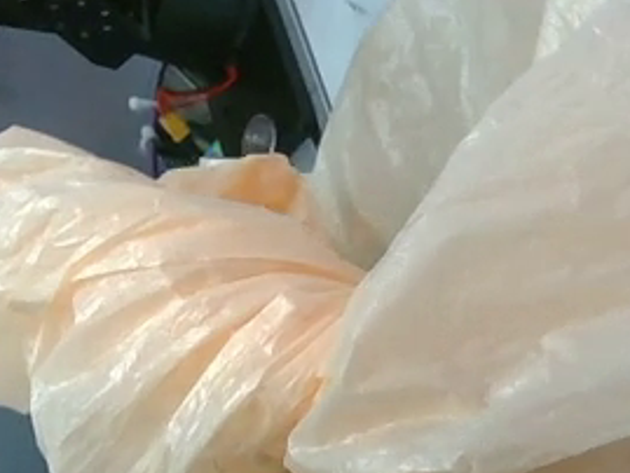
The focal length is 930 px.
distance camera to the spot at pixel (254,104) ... 0.53 metres
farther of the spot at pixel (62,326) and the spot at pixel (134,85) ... the spot at pixel (134,85)
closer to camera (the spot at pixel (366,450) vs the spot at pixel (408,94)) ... the spot at pixel (366,450)
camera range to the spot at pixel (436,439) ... 0.10 metres
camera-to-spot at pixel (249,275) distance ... 0.13 metres
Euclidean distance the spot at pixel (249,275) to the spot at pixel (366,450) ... 0.04 metres
